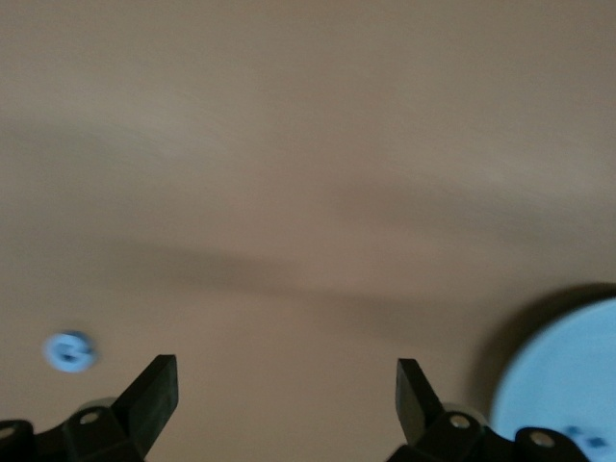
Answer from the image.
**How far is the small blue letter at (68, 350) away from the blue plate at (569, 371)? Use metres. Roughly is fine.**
About 0.39m.

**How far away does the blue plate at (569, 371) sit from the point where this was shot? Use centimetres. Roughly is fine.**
The blue plate at (569, 371) sits about 28cm away.

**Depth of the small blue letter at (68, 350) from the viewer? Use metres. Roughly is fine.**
It's about 0.29m away.

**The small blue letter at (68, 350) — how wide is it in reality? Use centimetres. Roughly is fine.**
About 4cm.

